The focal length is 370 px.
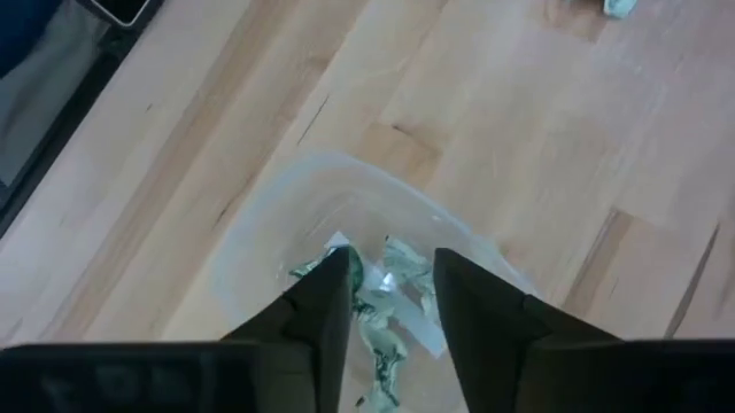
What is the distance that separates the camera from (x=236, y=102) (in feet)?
0.795

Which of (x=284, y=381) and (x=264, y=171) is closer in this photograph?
(x=284, y=381)

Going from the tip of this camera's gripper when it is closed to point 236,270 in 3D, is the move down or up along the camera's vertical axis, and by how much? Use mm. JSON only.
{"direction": "down", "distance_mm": 20}

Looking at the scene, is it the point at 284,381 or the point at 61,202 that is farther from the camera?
the point at 61,202

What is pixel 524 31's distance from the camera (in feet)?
0.705

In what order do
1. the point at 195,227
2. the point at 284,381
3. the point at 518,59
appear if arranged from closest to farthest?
1. the point at 284,381
2. the point at 518,59
3. the point at 195,227

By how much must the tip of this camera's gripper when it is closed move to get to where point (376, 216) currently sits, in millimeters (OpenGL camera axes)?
(-4, 12, -102)

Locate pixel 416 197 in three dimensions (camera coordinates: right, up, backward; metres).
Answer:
(0.028, 0.004, -0.209)

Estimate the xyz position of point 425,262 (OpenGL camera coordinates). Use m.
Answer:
(0.031, -0.029, -0.193)

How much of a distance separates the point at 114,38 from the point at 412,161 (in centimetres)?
23.2

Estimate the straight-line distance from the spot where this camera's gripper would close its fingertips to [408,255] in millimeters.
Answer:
85

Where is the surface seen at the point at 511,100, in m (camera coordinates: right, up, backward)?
(0.082, 0.058, -0.209)

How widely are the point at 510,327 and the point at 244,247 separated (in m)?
0.189

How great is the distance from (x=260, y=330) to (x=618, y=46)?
236 mm

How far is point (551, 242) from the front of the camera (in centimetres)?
19.1

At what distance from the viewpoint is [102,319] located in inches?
9.38

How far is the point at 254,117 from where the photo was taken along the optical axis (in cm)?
23.8

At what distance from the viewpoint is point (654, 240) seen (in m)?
0.182

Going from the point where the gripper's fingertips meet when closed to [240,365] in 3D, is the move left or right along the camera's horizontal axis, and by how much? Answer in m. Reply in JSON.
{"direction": "left", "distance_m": 0.023}

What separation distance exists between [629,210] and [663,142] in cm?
4.0

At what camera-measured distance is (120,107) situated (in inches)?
10.20

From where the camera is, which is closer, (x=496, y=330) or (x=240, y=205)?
(x=496, y=330)

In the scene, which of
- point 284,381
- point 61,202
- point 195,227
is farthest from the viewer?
point 61,202

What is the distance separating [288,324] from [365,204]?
0.151m

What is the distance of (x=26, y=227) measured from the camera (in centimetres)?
25.7

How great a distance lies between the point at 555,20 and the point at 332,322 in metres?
0.221

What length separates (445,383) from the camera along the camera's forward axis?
190 mm
